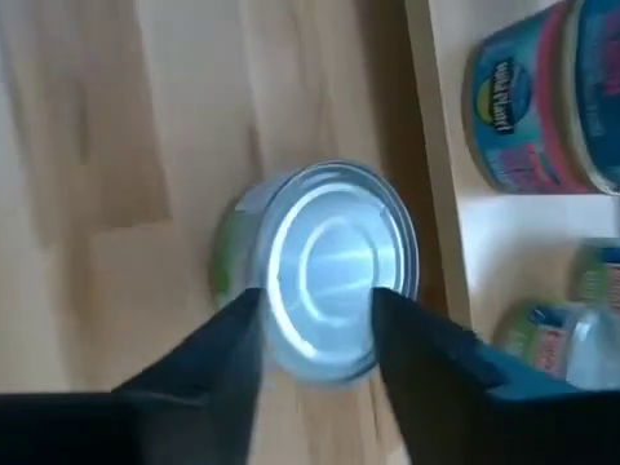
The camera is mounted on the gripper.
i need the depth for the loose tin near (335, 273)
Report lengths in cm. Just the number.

14.6

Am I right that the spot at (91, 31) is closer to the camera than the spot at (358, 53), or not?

yes

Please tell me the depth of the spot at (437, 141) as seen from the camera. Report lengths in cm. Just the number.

19.1

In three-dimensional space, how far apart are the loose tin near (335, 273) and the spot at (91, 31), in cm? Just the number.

11.5

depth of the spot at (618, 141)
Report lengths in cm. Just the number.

15.3

